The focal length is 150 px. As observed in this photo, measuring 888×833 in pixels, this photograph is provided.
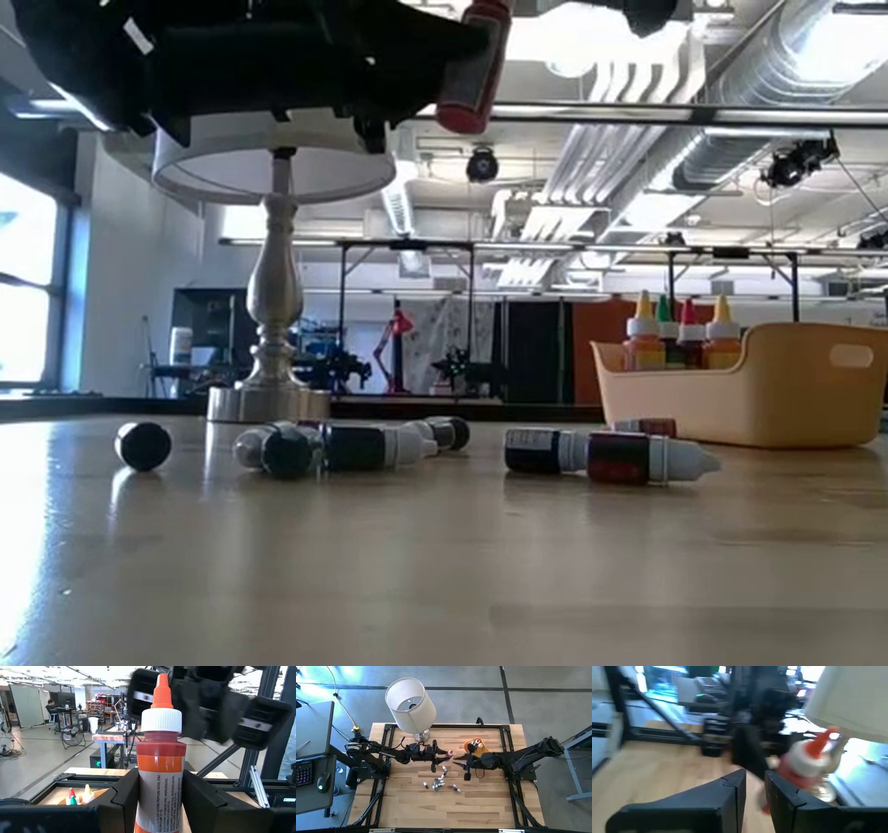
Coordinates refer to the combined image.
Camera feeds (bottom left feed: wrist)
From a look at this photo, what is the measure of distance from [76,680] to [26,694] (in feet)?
5.31

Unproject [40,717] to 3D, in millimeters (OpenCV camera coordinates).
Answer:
(-3623, -1109, 4932)

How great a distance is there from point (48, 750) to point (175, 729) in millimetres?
4335

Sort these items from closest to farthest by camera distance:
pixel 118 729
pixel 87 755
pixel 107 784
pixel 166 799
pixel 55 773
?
pixel 166 799 < pixel 107 784 < pixel 118 729 < pixel 55 773 < pixel 87 755

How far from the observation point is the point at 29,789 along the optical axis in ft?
6.71

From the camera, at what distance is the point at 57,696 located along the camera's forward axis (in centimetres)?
488.0

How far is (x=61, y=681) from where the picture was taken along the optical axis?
15.788 feet

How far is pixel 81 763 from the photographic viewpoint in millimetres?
2946

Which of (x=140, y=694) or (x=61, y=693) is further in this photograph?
(x=61, y=693)

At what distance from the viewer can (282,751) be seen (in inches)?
81.40

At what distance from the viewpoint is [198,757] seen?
341.6 centimetres

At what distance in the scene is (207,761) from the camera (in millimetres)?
3233

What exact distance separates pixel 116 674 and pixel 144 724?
18.241ft

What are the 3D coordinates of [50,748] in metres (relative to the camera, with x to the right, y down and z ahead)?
(-2.490, -0.048, 3.765)

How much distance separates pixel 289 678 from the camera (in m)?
1.31

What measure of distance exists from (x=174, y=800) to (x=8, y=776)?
127.04 inches

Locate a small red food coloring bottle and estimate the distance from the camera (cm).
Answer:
(160, 754), 8.9 cm
